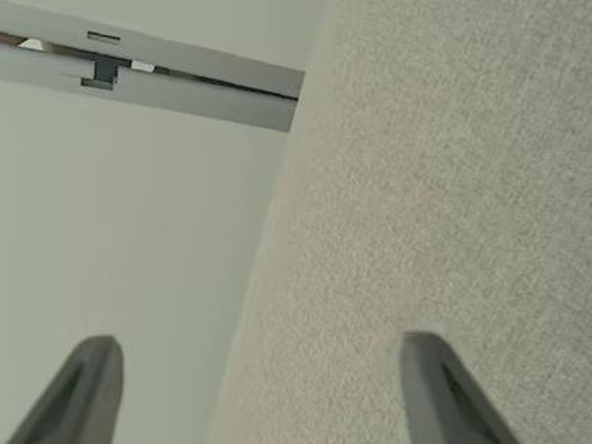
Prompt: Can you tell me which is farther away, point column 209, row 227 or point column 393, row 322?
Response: Point column 209, row 227.

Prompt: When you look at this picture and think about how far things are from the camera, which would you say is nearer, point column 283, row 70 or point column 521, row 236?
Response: Point column 521, row 236.

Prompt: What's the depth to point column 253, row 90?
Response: Around 0.839 metres.

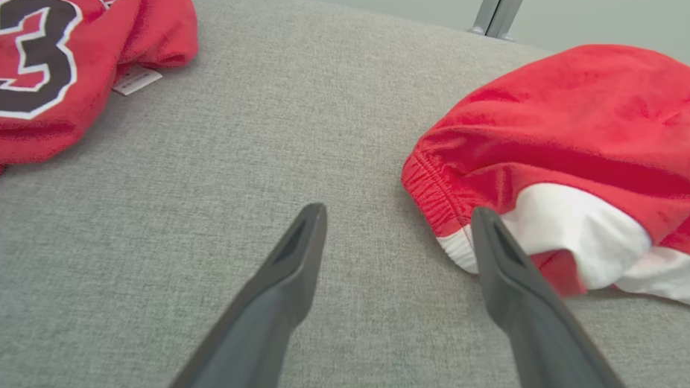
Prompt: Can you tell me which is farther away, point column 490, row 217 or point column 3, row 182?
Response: Point column 3, row 182.

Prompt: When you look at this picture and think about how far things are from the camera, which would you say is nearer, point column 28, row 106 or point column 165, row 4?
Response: Point column 28, row 106.

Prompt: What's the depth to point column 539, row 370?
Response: Around 0.062 metres.

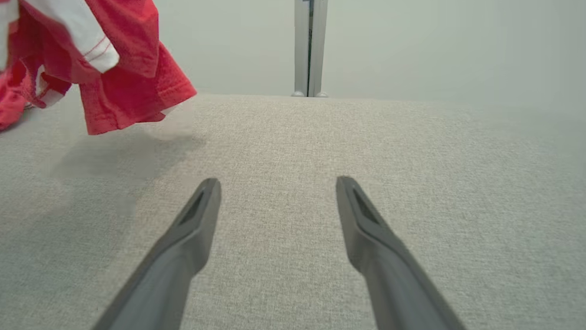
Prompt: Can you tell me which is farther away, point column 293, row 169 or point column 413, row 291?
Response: Point column 293, row 169.

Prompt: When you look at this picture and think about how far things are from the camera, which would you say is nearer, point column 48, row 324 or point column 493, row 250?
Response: Point column 48, row 324.

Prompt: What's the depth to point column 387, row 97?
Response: Around 0.811 metres.

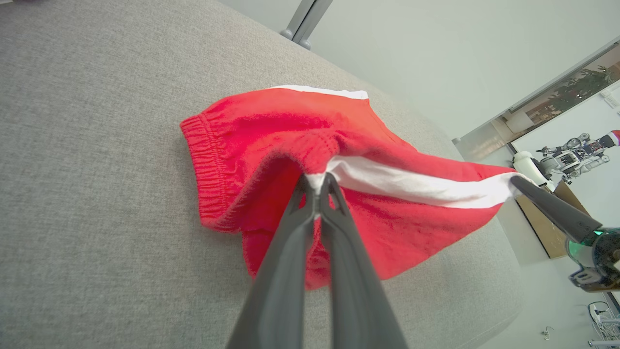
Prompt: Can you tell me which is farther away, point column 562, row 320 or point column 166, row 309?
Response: Point column 562, row 320.

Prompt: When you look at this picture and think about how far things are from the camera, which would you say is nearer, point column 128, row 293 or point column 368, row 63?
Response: Point column 128, row 293.

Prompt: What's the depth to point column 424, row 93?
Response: Around 0.996 metres.

